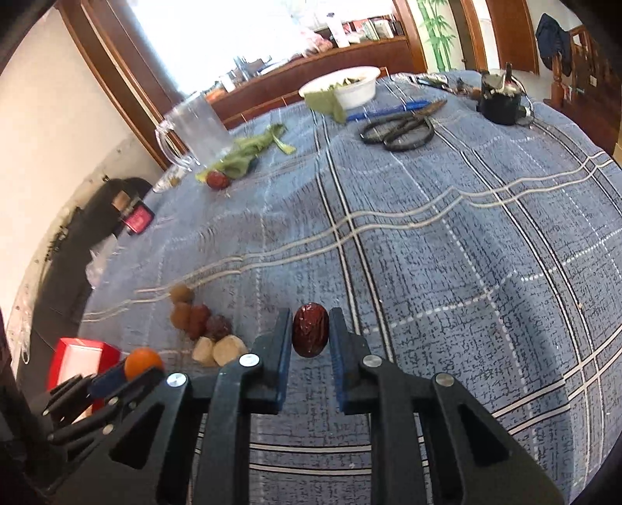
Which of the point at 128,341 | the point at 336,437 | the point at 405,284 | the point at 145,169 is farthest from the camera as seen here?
the point at 145,169

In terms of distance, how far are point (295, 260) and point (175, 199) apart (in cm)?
33.6

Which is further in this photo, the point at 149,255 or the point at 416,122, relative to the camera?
the point at 149,255

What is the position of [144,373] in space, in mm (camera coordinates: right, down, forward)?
(-109, 78, 117)

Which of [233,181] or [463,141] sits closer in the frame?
[463,141]

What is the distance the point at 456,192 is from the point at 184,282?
0.27 m

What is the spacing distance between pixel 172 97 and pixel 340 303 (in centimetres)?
143.6

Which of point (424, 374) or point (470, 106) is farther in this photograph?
point (470, 106)

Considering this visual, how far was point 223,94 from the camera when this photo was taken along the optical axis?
77.6 cm

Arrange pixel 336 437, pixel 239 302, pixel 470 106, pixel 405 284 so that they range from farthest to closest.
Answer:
pixel 470 106 > pixel 239 302 > pixel 405 284 > pixel 336 437

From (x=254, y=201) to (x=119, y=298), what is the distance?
26.4 centimetres

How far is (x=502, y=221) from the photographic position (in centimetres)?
13.3

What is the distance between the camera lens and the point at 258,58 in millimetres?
761

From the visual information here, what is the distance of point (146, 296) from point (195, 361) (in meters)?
0.14

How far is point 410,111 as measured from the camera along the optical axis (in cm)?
27.2

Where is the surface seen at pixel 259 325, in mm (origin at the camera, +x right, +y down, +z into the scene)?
(-35, 50, 164)

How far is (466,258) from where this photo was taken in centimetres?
13.1

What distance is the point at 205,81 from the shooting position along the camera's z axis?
3.071ft

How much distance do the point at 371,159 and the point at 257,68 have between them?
96.0cm

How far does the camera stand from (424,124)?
0.794 feet

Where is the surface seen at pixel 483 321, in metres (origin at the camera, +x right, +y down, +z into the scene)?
(0.099, 0.037, 0.106)

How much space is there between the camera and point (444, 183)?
0.565ft

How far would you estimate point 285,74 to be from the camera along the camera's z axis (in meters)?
0.67
